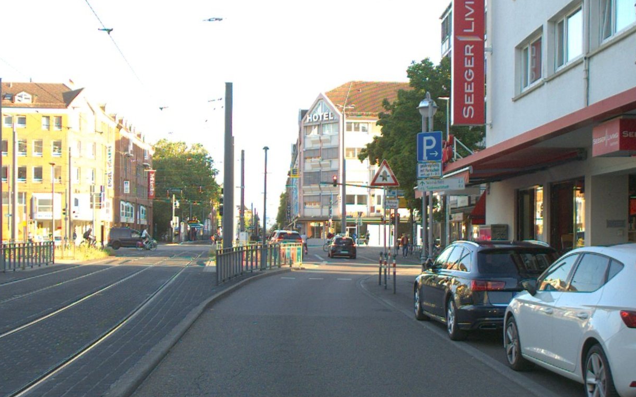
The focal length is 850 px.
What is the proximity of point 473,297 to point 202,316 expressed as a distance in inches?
221

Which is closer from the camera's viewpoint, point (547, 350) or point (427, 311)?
point (547, 350)

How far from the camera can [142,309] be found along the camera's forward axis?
16.6m

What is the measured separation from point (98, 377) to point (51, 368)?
1034mm

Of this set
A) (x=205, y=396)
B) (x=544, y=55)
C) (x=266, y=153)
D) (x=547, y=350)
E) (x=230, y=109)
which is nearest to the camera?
(x=205, y=396)

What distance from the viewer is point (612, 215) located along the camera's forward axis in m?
18.9

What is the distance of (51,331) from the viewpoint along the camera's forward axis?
12.5 metres

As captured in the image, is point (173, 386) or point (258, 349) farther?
point (258, 349)

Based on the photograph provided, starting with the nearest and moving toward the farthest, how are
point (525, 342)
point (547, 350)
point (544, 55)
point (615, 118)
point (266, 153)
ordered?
point (547, 350)
point (525, 342)
point (615, 118)
point (544, 55)
point (266, 153)

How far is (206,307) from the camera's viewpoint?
16742 millimetres

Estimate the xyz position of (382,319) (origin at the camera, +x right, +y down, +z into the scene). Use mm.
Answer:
(1215, 2157, 15851)

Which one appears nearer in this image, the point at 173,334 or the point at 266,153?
the point at 173,334

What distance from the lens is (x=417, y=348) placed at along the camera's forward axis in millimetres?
11813

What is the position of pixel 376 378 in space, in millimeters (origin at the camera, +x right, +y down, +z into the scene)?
(636, 1871, 9207)

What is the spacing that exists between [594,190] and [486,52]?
9813mm

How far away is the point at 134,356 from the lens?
9.99m

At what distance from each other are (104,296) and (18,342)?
7663 millimetres

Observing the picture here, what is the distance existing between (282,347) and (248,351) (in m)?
0.55

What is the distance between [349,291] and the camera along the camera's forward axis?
2369 centimetres

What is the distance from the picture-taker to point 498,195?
26.9m

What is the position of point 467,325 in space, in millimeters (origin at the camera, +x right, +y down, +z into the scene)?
(2145, 1736, 12187)

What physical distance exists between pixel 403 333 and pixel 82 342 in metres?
5.08

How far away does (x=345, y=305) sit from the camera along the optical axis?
61.6 feet
